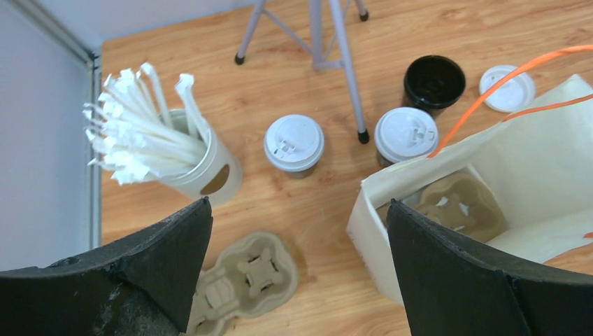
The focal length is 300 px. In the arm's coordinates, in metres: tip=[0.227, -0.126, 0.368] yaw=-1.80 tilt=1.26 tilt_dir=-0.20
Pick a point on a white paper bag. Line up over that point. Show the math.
White paper bag: at (528, 157)
Spot straight below the gripper: (319, 262)
Error right in the picture ≈ 0.249 m
Error up in the picture ≈ 0.103 m
Picture right, in the arm's axes = (cos(yaw), sin(yaw)) = (cos(-1.80), sin(-1.80)) = (-0.227, -0.974)
Picture up, in the arm's axes = (-sin(yaw), cos(yaw)) = (0.974, -0.227)
Move = error right · picture right + error up · picture up = 0.249 · (-0.227, -0.974) + 0.103 · (0.974, -0.227) = (0.044, -0.266) m
Goal = tip + move = (0.227, -0.126) + (0.044, -0.266) = (0.271, -0.392) m
Distance to move = √(0.044² + (-0.266)²) = 0.270 m
Lined up before moving (within 0.02 m)? 0.270 ≥ 0.02, so no
